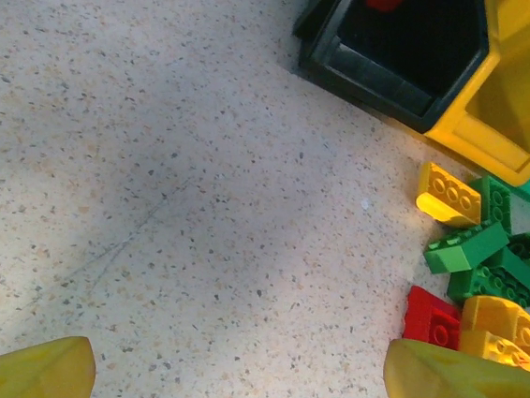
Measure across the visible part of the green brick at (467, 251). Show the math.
Actual size ≈ 3.0 cm
Edges: (458, 231), (475, 267)
Size in pixels = √((475 − 458)² + (267 − 231)²) = 40 px
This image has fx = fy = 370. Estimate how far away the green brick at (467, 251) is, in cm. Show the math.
Depth = focal length × actual size ÷ size in pixels = 370 × 3.0 ÷ 40 = 27.8 cm
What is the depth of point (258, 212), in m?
0.235
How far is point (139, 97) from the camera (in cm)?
21.8
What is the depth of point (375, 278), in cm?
26.3
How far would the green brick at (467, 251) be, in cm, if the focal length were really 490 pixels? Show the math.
Depth = focal length × actual size ÷ size in pixels = 490 × 3.0 ÷ 40 = 36.8 cm
